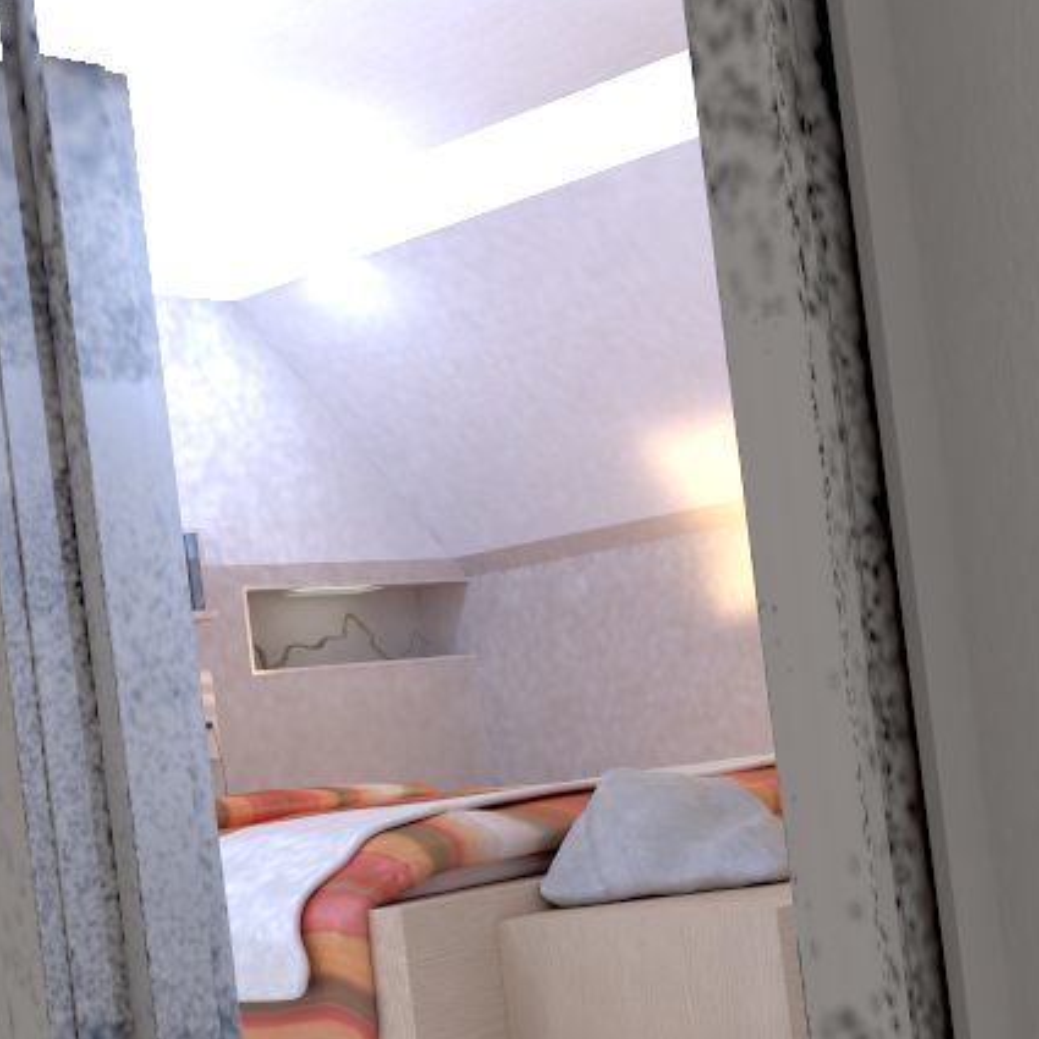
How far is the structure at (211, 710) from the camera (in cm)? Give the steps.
Edge pixels: (206, 671), (215, 761)
Actual span ≈ 29.4 cm
Apparent span = √((215 − 206)² + (761 − 671)²) = 90 px
Focal length ≈ 2170 px
Depth = focal length × actual span ÷ apparent span = 2170 × 29.4 ÷ 90 = 708.9 cm
